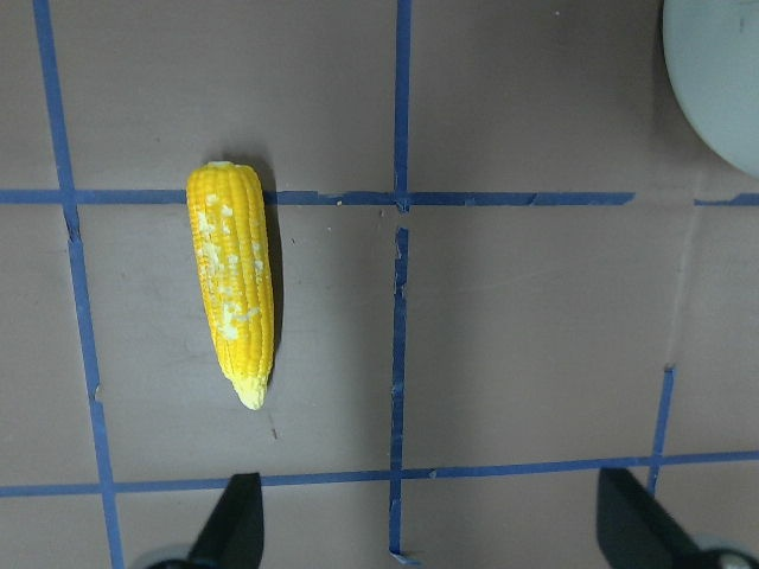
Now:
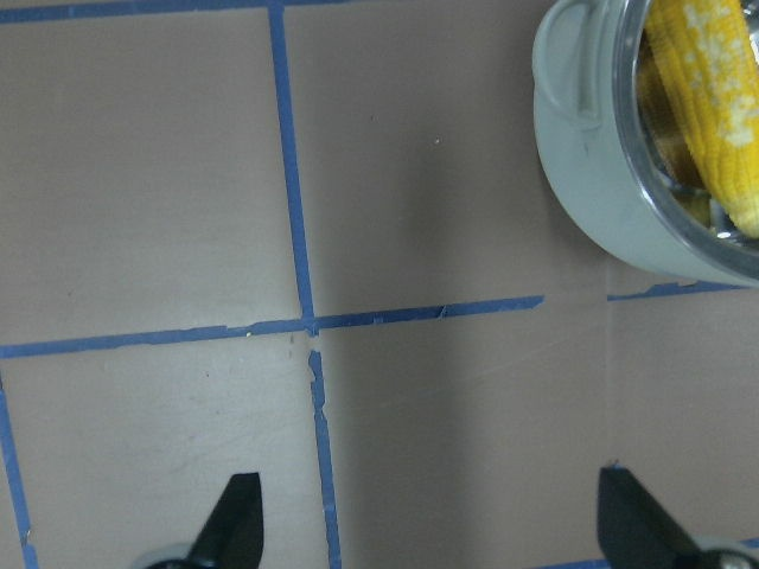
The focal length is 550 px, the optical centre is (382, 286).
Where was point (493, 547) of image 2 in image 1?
[547, 435]
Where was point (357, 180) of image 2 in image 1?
[469, 50]
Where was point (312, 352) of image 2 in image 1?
[400, 229]
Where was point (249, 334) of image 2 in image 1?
[339, 203]
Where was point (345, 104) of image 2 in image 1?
out of view
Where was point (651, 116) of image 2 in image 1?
out of view
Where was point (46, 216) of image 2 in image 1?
[139, 52]
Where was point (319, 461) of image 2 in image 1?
[393, 339]
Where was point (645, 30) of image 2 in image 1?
out of view
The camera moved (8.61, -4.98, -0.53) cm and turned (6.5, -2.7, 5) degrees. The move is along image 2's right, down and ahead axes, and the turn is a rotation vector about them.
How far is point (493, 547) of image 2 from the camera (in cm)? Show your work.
Same point in image 1: (547, 435)
Lens distortion: small
Corrected for the turn = (547, 435) rotated by (-6.5, 2.7, -5) degrees = (598, 490)
Disparity in x = 598 − 493 = 105 px
Pixels from centre = 598 − 382 = 216 px
Depth = (focal length × move right − pixels from centre × move ahead) ÷ disparity = (550 × 8.61 − 216 × (-0.53)) ÷ 105 = (4735.5 − (-114.48)) ÷ 105 = 4849.98 ÷ 105 = 46.2 cm
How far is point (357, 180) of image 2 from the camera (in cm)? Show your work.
Same point in image 1: (469, 50)
Lens distortion: small
Corrected for the turn = (469, 50) rotated by (-6.5, 2.7, -5) degrees = (474, 112)
Disparity in x = 474 − 357 = 117 px
Pixels from centre = 474 − 382 = 92 px
Depth = (focal length × move right − pixels from centre × move ahead) ÷ disparity = (550 × 8.61 − 92 × (-0.53)) ÷ 117 = (4735.5 − (-48.76)) ÷ 117 = 4784.26 ÷ 117 = 40.9 cm
